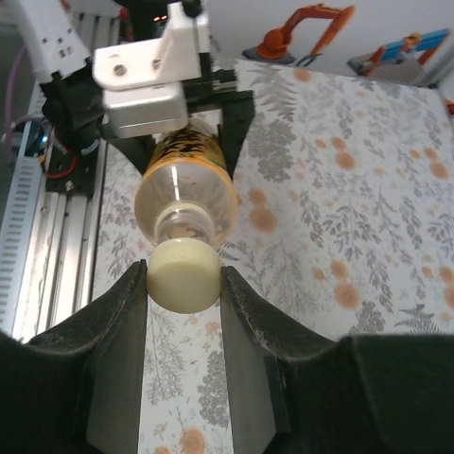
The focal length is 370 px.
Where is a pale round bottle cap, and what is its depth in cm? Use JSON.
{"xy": [184, 267], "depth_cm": 13.7}
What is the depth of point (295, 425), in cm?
3.0
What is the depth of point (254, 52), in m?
0.826
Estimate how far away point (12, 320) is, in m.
0.471
